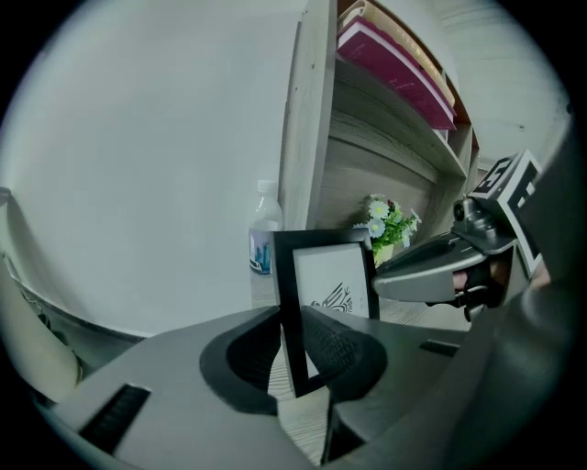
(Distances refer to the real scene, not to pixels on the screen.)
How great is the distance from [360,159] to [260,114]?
0.232 m

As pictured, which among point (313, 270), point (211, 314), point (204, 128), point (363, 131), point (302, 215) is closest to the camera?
point (313, 270)

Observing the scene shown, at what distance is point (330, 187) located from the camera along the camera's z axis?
0.939 ft

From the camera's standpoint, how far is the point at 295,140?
0.174 metres

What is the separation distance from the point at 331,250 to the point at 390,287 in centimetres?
6.6

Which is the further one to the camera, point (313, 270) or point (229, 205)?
point (229, 205)

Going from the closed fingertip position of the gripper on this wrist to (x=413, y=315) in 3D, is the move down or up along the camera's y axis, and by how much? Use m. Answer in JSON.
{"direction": "down", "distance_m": 0.101}

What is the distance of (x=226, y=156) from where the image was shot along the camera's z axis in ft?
0.679

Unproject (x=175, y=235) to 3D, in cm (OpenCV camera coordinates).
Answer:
(-24.5, 0.3, 23.4)

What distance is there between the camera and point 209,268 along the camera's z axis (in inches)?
10.79

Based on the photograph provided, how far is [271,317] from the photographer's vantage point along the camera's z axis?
0.090 metres

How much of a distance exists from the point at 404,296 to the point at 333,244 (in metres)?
0.083

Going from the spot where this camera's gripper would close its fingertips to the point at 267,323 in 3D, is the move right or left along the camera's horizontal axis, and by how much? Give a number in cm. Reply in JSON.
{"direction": "left", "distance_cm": 2.7}

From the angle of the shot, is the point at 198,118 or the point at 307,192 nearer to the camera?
the point at 307,192

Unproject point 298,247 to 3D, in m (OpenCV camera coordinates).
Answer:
(0.004, 0.012, 0.120)

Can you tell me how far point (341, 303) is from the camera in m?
0.123

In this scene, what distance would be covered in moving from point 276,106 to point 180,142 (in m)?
0.183

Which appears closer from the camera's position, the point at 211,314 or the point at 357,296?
the point at 357,296

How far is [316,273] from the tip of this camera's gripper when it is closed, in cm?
2.5

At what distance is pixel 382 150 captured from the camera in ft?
0.889

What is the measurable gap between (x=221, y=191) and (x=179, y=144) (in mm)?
121

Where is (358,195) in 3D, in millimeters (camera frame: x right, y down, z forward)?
(157, -94, 317)

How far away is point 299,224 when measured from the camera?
169 mm

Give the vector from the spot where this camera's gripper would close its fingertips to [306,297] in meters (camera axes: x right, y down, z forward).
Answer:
(0.003, 0.003, 0.006)

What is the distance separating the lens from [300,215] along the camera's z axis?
0.164m

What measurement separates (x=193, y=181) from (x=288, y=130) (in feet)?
0.628

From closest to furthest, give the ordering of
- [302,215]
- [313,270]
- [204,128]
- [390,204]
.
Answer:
[313,270] → [302,215] → [204,128] → [390,204]
